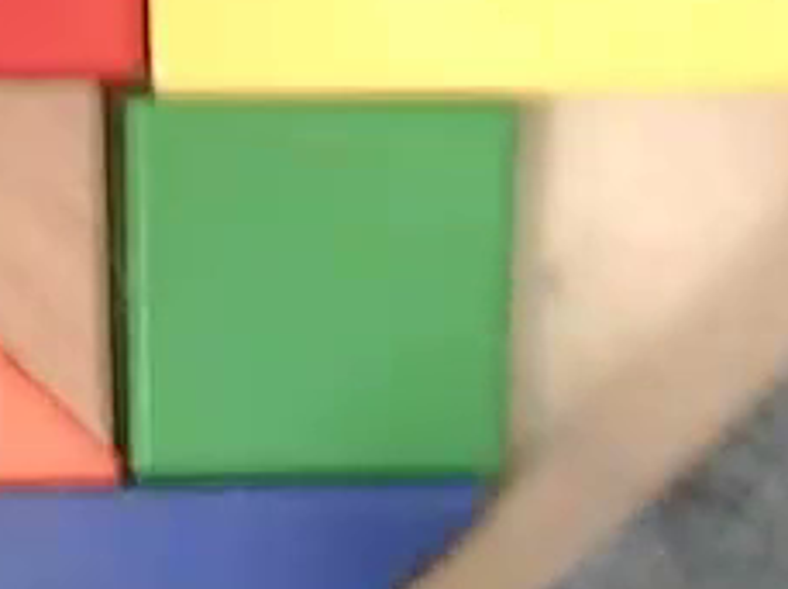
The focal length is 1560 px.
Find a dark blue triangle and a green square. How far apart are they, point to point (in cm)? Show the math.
Dark blue triangle: pixel (46, 583), depth ≈ 15.4 cm
Green square: pixel (314, 246), depth ≈ 14.7 cm
Difference across the image ≈ 4.2 cm
Depth difference = 15.4 - 14.7 = 0.7 cm
Total distance = √(difference across the image² + depth difference²) = √(4.2² + 0.7²) = 4.3 cm
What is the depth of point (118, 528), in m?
0.15
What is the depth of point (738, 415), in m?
0.15
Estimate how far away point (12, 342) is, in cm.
14.9
